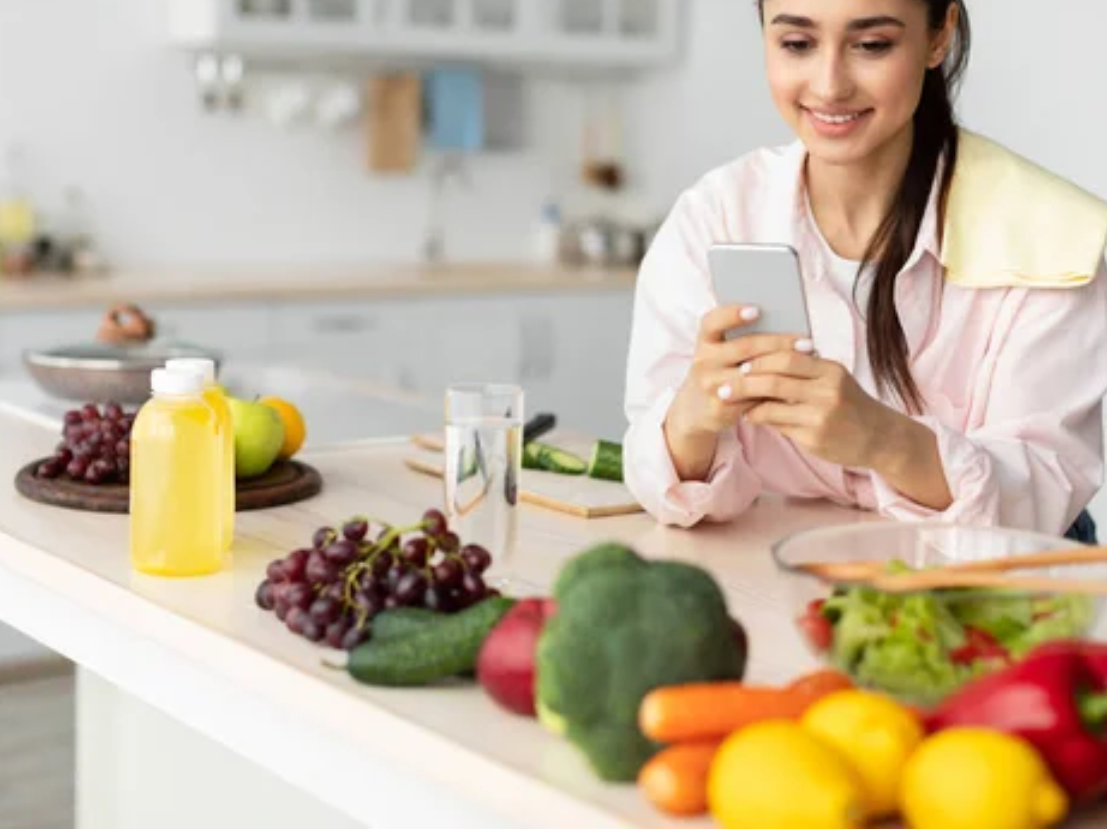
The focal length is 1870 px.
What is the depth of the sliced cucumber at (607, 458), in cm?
214.8
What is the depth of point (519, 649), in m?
1.233
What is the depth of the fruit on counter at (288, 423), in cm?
212.9
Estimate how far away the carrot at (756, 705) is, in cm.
108.4
